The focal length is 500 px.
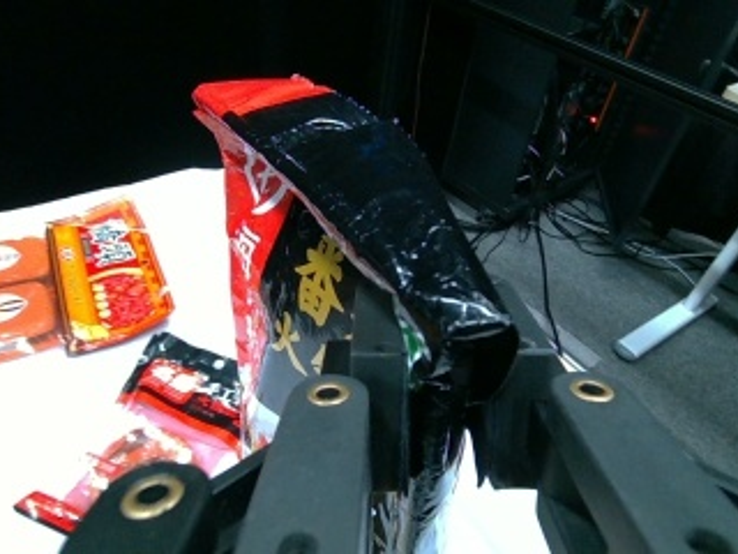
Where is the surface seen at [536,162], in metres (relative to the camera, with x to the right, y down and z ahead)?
(0.599, -0.408, 1.766)

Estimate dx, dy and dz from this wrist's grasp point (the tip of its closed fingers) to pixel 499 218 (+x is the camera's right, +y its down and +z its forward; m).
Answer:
(0.454, -0.219, 1.664)

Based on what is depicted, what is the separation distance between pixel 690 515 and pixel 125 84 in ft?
4.62

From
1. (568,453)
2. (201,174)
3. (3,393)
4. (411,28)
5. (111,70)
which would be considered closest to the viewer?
(568,453)

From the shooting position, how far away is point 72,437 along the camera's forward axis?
0.36 m

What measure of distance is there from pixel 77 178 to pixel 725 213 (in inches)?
80.82

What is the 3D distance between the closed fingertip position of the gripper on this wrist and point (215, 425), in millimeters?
299

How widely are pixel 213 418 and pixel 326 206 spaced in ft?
1.04

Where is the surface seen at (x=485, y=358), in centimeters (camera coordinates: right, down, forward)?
(1.8, 1.3, 7.8)

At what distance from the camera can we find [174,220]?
55.8cm

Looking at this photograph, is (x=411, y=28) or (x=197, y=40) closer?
(x=197, y=40)

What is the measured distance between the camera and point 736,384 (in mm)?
1378

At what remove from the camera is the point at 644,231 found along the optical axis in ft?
6.21

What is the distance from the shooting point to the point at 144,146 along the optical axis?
1.33m

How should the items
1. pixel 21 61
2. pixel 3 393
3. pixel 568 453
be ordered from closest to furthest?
pixel 568 453
pixel 3 393
pixel 21 61

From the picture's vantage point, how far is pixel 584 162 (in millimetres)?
1996

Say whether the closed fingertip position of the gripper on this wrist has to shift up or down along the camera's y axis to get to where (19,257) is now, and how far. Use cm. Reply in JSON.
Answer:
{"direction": "up", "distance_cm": 2.6}

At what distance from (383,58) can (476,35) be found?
0.28 metres

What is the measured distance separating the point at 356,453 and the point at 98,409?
38.7cm

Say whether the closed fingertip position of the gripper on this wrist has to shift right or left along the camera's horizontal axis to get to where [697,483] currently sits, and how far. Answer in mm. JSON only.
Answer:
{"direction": "right", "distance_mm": 22}

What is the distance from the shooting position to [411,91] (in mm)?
1538

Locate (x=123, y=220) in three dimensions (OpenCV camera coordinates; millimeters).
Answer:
(-253, -58, 525)

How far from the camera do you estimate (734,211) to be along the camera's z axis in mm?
1705

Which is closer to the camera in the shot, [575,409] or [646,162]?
[575,409]

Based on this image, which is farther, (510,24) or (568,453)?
(510,24)

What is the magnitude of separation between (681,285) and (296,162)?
194.9 centimetres

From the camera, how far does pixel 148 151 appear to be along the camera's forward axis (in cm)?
134.7
